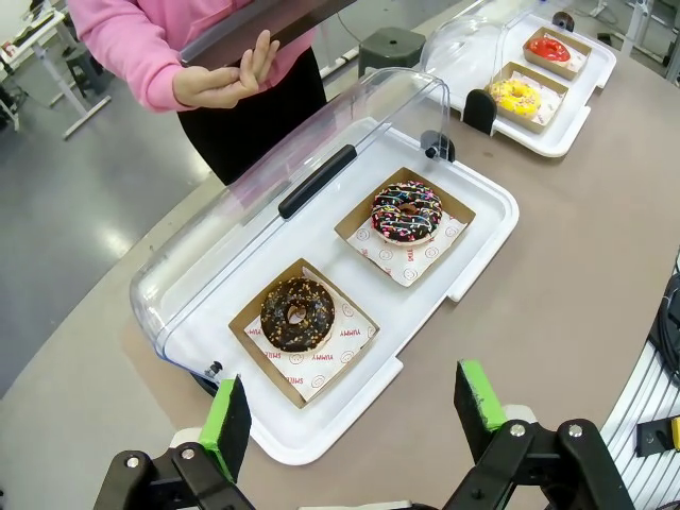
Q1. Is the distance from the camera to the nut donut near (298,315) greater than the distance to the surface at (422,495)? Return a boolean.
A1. true

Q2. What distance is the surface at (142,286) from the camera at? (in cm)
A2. 33.6 cm

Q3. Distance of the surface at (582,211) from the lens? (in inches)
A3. 19.6 in

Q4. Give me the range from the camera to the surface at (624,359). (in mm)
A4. 394 mm

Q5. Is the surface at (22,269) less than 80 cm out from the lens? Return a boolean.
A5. false

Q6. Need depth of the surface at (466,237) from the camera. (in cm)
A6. 49.2 cm

